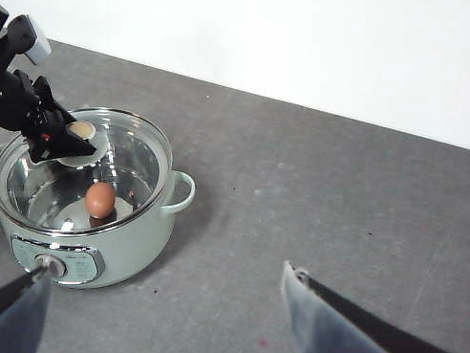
[request] Hey, how wide's the egg at (100, 197), in millimeters? Roughly is fine. Answer in JSON.
[reply] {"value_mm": 41}
[request] Roughly how far is the pot at (87, 252) from the egg at (100, 197) in the actual scene, in millimeters? Roughly is fine. Answer in JSON.
[reply] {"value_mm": 109}
[request] Hey, which is nearer the camera, the pot or the egg at (100, 197)? Answer in JSON.
[reply] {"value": "pot"}
[request] At what distance from the camera does the lid appear, in millimeters? Roughly is fine. Answer in JSON.
[reply] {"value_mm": 641}
